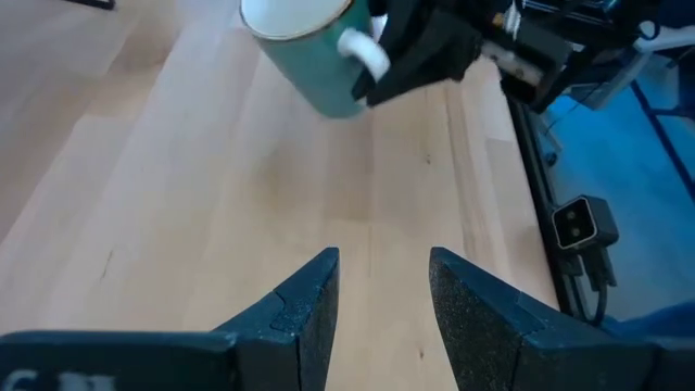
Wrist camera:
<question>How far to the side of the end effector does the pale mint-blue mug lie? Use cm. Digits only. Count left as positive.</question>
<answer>+3.7</answer>
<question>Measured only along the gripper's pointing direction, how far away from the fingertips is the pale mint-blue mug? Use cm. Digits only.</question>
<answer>16.2</answer>
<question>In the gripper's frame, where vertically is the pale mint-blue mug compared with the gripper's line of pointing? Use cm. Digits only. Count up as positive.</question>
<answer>+8.0</answer>
